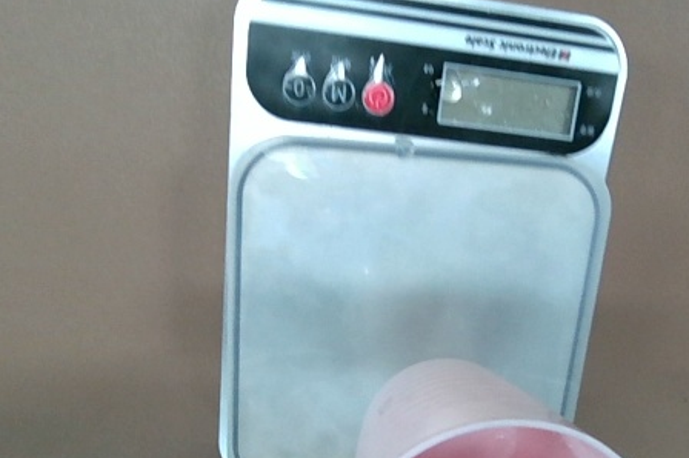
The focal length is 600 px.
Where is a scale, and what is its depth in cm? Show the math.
Position in the image: (423, 132)
Endpoints: (228, 231), (603, 247)
Size in pixels = sqrt((603 - 228)^2 + (247 - 231)^2) = 375 px
Real size: about 14.4 cm
Distance from the camera = focal length * real size / size in pixels = 600 * 14.4 / 375 = 23.0 cm
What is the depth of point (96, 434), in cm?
26.8
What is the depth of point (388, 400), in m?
0.205
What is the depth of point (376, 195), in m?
0.221
